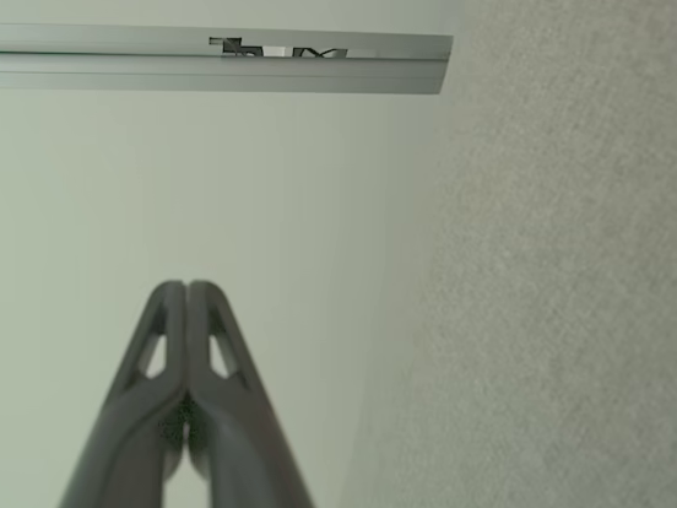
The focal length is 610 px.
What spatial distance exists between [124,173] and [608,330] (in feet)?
1.957

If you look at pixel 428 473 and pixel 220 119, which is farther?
pixel 220 119

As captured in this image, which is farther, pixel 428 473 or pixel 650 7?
pixel 428 473

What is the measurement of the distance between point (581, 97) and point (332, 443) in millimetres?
876

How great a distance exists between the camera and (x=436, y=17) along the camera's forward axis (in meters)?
0.675

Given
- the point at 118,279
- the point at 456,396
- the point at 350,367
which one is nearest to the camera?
the point at 456,396

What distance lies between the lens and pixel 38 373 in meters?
0.853

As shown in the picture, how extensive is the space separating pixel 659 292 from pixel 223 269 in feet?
2.111

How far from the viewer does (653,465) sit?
0.206 metres

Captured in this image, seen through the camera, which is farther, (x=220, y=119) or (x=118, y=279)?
(x=118, y=279)

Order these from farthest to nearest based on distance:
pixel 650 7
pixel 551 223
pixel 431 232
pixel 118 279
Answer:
pixel 118 279 > pixel 431 232 > pixel 551 223 > pixel 650 7

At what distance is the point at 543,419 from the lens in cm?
26.1

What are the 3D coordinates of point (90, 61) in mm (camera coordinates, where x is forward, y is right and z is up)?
(619, -268, 212)

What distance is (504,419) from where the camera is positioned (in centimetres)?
29.0

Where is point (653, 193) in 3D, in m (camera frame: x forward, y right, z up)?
(0.211, 0.095, 0.019)

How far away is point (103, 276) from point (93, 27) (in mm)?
328

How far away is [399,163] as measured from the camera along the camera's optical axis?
0.761m

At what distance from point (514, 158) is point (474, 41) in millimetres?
98

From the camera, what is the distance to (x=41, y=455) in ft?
3.148

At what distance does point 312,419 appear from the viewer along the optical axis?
100.8 cm

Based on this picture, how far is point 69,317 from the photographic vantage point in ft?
2.635

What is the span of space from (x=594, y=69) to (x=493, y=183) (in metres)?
0.081

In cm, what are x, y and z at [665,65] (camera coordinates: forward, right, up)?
(20.8, 9.7, 5.7)
